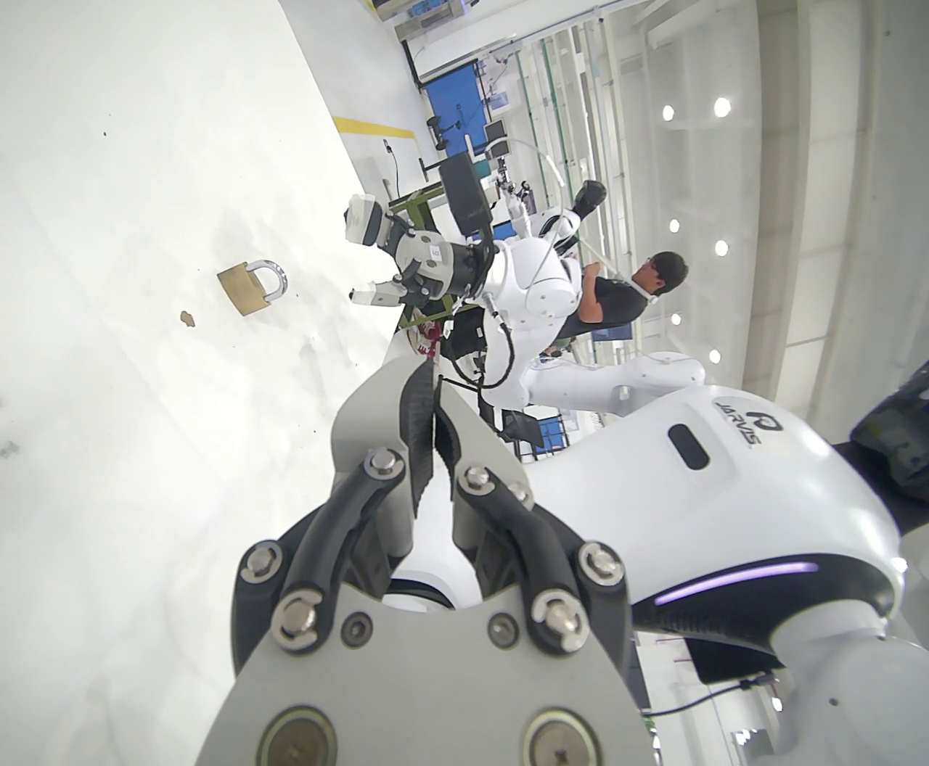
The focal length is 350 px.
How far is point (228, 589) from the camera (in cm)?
26.1
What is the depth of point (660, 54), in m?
4.05
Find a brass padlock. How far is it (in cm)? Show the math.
Position in the image: (240, 283)
Edge pixels: (246, 263), (265, 307)
Size in pixels = sqrt((265 - 246)^2 + (307 - 263)^2) = 48 px
Actual size ≈ 4.3 cm
Distance from the camera = focal length * actual size / size in pixels = 350 * 4.3 / 48 = 31.4 cm
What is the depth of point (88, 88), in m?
0.23
